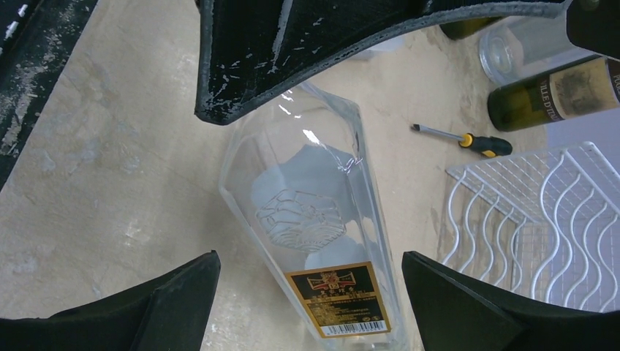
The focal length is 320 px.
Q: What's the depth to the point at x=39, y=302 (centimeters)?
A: ~17 centimeters
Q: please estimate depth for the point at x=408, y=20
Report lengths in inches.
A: ~4 inches
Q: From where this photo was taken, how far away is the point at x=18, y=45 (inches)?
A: ~7 inches
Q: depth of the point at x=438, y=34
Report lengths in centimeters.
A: ~44 centimeters
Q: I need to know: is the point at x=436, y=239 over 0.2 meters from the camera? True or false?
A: true
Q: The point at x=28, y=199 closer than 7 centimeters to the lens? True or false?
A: false
